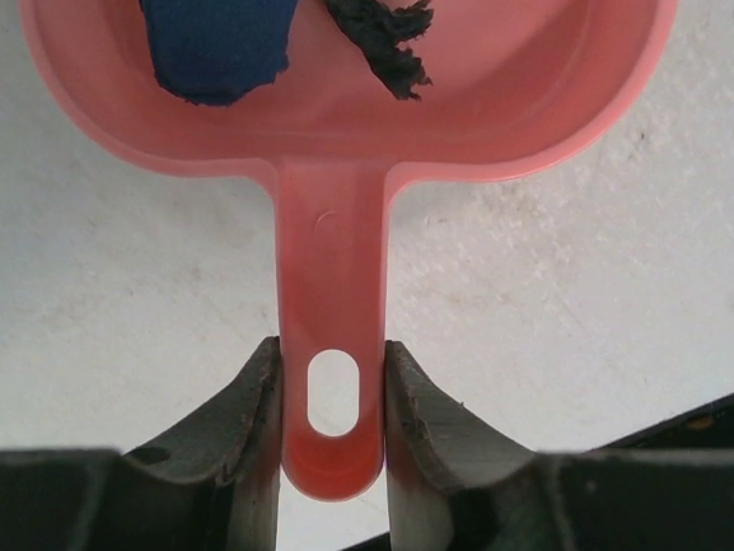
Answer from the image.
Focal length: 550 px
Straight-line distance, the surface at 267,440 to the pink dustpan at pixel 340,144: 0.08 m.
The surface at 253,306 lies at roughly 0.20 m from the camera.
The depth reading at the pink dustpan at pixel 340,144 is 0.14 m.
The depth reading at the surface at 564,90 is 0.13 m.
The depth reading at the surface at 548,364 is 0.20 m.
